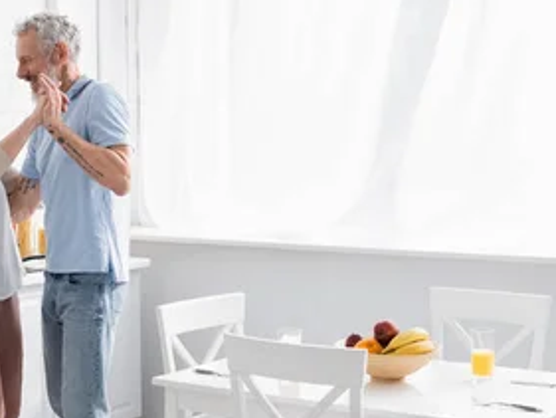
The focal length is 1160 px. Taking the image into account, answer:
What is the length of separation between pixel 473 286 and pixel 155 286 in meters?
1.54

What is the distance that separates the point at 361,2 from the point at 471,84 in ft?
1.94

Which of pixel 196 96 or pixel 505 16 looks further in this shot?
pixel 196 96

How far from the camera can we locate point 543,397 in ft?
9.08

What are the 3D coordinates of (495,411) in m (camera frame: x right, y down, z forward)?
(0.49, 0.45, 2.63)

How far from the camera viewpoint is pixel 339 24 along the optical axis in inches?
185

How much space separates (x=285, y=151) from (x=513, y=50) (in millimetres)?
1056

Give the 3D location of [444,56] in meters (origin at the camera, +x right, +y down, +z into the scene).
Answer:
(0.62, -0.57, 4.44)

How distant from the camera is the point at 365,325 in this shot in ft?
15.0

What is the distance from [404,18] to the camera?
452 cm

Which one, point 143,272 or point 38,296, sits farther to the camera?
point 143,272

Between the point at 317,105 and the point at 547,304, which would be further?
the point at 317,105

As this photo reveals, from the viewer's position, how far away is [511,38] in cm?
429

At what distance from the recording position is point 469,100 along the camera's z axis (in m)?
4.38

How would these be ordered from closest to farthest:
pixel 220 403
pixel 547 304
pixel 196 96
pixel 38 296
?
pixel 220 403
pixel 547 304
pixel 38 296
pixel 196 96

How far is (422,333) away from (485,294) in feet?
1.90

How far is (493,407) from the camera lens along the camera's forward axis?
8.74 feet

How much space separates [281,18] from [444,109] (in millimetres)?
832

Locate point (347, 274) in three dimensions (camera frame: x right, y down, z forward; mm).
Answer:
(273, 260, 4607)

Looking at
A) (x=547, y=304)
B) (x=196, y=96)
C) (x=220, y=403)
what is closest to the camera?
(x=220, y=403)

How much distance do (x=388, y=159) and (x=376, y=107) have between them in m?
0.21

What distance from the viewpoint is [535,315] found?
11.1 feet

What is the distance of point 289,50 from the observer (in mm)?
4812
